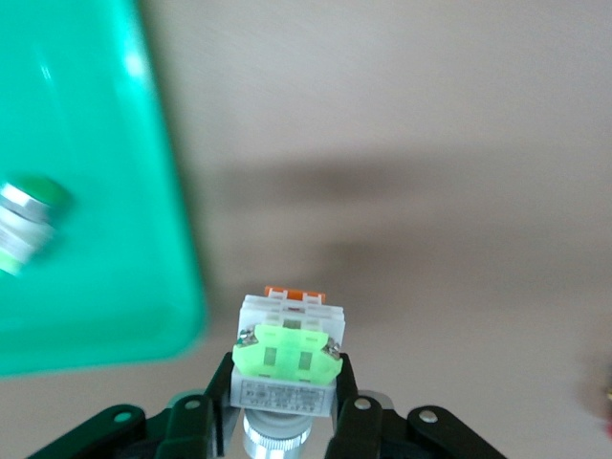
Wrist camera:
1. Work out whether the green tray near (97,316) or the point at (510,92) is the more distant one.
The green tray near (97,316) sits farther back.
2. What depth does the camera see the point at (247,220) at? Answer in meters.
It's 0.254 m away.
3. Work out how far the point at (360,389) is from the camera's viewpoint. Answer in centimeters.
Roughly 29.9 cm.
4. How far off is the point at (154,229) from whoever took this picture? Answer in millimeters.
255 mm.
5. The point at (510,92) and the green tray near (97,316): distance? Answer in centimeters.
approx 32.5 cm
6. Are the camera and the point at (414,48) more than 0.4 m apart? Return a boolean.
False
